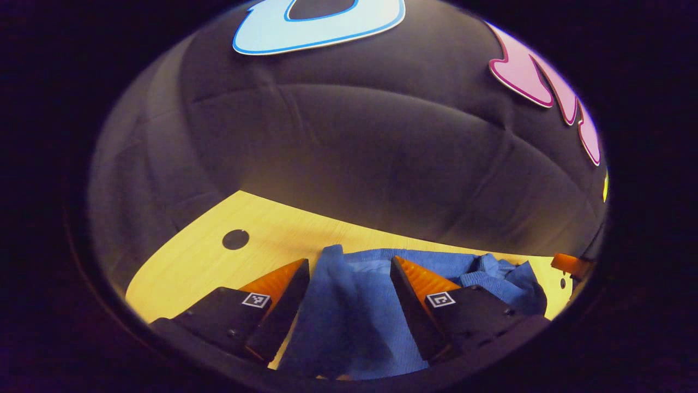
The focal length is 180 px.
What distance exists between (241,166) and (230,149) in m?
0.045

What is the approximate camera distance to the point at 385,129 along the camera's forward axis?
0.184m

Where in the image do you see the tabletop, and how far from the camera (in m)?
(208, 262), 0.201 m

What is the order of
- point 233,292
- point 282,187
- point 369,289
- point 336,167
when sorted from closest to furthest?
point 233,292, point 369,289, point 336,167, point 282,187

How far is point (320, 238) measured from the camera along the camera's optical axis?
0.282 metres

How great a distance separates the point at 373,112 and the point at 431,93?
0.242 feet

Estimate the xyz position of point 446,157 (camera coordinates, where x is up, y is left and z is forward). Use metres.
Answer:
(0.060, -0.120, 0.184)

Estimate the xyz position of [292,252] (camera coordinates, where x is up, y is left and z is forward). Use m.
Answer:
(-0.092, 0.088, 0.250)

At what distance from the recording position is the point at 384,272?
21.9 cm

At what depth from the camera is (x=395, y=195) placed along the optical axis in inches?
9.41

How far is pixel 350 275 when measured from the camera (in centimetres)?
21.7

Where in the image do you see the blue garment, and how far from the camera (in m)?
(349, 316), 0.166 m

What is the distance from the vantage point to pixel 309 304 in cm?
17.3

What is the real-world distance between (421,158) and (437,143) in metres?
0.029

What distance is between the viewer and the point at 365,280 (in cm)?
21.2

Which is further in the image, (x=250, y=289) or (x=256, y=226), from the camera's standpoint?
(x=256, y=226)

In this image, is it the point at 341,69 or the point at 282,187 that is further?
the point at 282,187

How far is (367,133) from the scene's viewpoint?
193 millimetres

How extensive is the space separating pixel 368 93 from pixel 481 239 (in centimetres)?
32.1
